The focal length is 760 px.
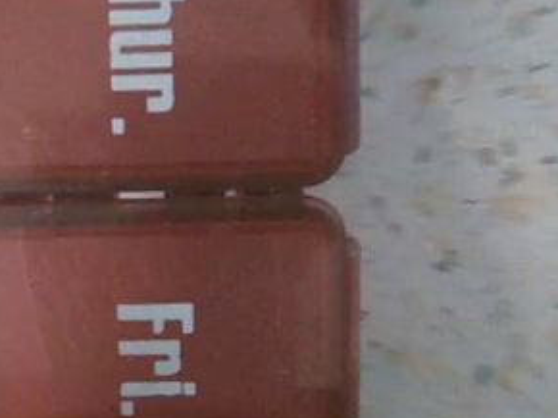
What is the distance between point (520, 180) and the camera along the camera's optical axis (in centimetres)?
11.4

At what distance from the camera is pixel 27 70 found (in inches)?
2.61

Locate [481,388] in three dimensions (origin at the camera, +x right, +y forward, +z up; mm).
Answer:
(29, 114, -26)

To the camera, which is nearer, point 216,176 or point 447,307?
point 216,176

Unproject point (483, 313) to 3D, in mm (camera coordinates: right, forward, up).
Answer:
(29, 114, -15)

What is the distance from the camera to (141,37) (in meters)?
0.07

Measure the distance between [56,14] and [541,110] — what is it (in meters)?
0.07

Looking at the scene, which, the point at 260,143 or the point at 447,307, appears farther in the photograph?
the point at 447,307

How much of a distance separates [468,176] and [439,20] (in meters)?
0.02

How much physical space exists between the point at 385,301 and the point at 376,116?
27mm

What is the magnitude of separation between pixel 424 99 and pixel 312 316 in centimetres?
5.4

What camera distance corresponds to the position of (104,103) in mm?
67

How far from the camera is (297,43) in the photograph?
0.07 metres

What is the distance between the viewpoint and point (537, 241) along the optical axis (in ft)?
0.38

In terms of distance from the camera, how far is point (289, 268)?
0.227 ft

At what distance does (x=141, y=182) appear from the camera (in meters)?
0.07

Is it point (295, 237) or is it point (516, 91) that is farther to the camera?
point (516, 91)

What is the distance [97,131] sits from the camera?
6.7cm

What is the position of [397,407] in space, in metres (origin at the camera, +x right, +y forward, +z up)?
(0.017, 0.113, -0.029)
